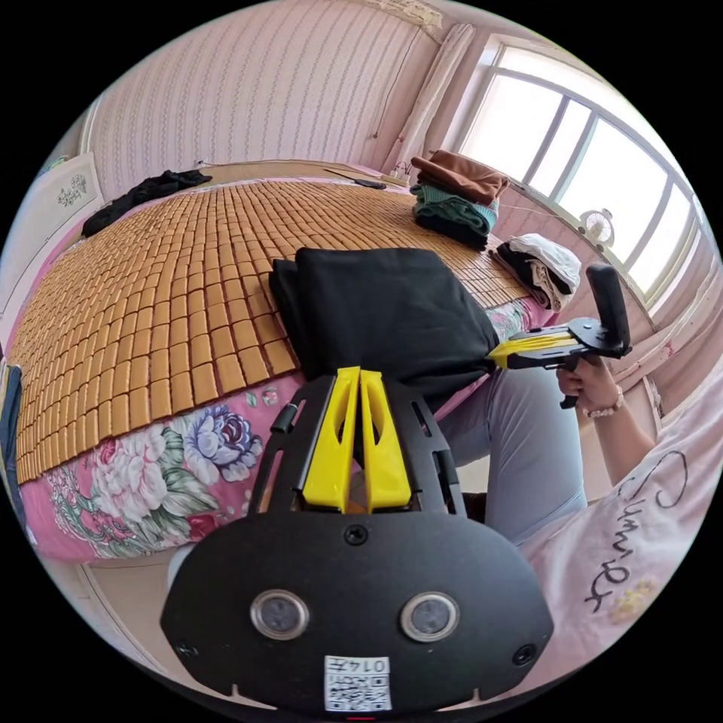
the surface at <527, 410> distance to camera (millimeters) = 335
less depth (the surface at <260, 239> vs the surface at <251, 276>) = surface at <251, 276>
3D distance between the surface at <498, 272> and the surface at <397, 434> (millimeters) = 768
